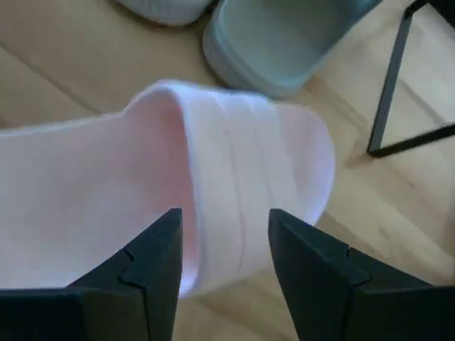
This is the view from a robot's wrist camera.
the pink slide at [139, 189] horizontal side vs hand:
left
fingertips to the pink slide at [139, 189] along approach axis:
4.1 centimeters
